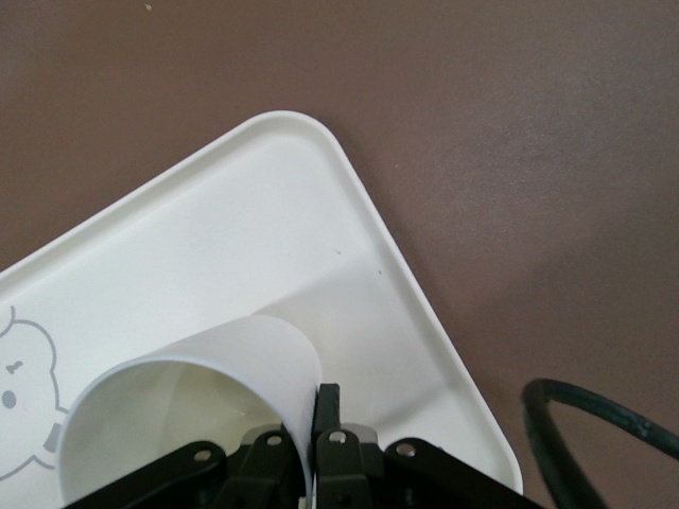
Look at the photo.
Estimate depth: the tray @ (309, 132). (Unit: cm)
about 19.8 cm
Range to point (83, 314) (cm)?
about 21.2 cm
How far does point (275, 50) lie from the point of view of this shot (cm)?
about 20.9 cm
